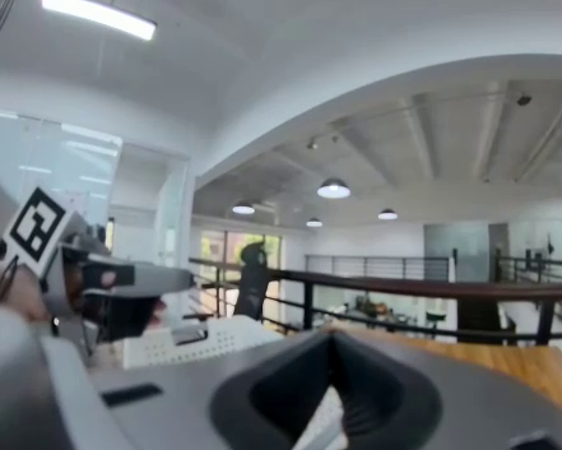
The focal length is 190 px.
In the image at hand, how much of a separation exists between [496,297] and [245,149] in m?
2.296

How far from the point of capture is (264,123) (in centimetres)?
177.2

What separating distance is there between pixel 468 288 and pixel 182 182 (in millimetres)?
3262

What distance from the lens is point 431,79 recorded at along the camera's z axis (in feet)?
2.518

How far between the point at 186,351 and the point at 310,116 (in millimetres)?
1581

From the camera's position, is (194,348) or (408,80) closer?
(194,348)

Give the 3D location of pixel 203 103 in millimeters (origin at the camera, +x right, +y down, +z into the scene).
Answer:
(-1346, -1964, 2932)

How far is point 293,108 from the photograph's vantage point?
4.854ft

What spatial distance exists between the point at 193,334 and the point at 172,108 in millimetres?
3343

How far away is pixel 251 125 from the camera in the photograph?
196.3 centimetres

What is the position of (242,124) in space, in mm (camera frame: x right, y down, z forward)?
(-472, -1149, 2142)

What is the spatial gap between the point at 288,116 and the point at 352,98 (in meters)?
0.555

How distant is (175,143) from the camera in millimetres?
2678

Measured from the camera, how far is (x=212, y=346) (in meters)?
0.357

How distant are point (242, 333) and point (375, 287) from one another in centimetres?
70.3

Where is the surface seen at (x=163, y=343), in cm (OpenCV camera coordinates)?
(-22.5, 20.7, 30.5)

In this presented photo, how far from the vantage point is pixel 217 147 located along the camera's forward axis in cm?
259.0

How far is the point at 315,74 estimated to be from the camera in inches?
54.26

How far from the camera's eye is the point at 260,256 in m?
1.253
